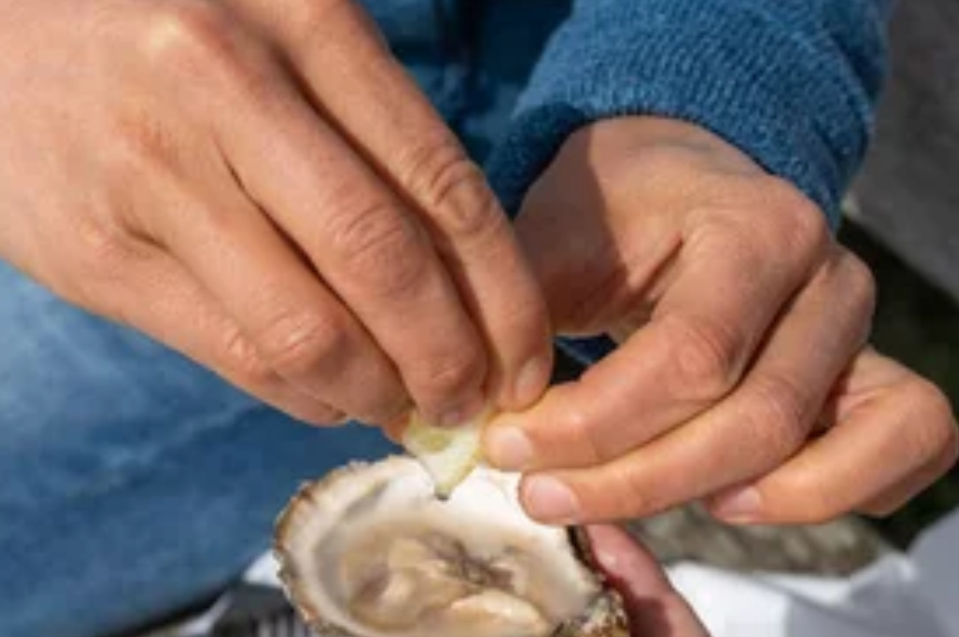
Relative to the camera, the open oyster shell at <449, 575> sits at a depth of 30.6 inches.
